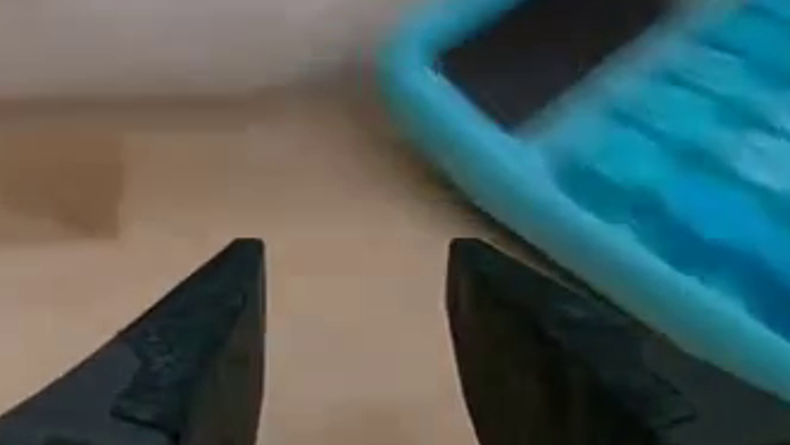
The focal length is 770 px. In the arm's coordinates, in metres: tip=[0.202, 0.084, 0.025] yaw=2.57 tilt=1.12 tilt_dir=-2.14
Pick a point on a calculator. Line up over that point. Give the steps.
Calculator: at (738, 182)
Spot straight below the gripper: (347, 415)
Error right in the picture: about 0.082 m
Error up in the picture: about 0.041 m
Picture right, in the arm's axes = (cos(yaw), sin(yaw)) = (cos(2.57), sin(2.57)) = (-0.841, 0.541)
Picture up, in the arm's axes = (-sin(yaw), cos(yaw)) = (-0.541, -0.841)
Move = error right * picture right + error up * picture up = 0.082 * (-0.841, 0.541) + 0.041 * (-0.541, -0.841) = (-0.091, 0.010) m
Target = tip + move = (0.202, 0.084) + (-0.091, 0.010) = (0.111, 0.094) m
Distance to move = sqrt((-0.091)^2 + 0.010^2) = 0.092 m
Already lined up (within 0.02 m)? 0.092 >= 0.02, so no
